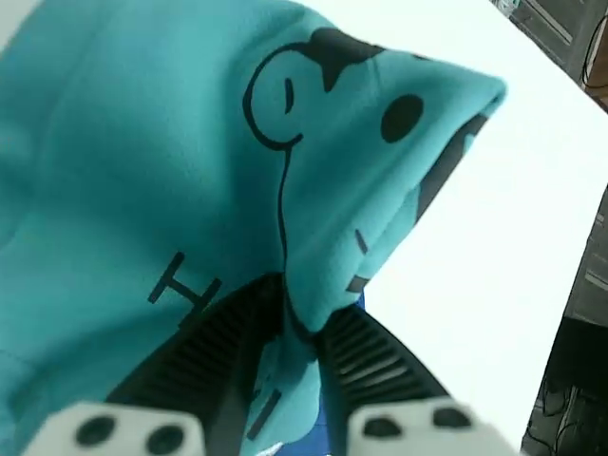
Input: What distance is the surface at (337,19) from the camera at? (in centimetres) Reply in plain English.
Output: The camera is separated from the surface at (337,19) by 27.4 centimetres.
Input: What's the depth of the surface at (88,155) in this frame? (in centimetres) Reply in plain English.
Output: The surface at (88,155) has a depth from the camera of 15.8 centimetres.
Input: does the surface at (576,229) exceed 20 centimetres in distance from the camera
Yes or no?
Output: yes
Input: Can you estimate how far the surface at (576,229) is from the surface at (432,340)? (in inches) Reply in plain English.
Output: The Euclidean distance from the surface at (432,340) to the surface at (576,229) measures 6.9 inches.
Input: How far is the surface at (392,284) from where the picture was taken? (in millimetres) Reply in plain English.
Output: The surface at (392,284) is at a depth of 304 millimetres.
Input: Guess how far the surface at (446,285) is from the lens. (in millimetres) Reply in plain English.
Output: The z-distance from the camera to the surface at (446,285) is 324 millimetres.
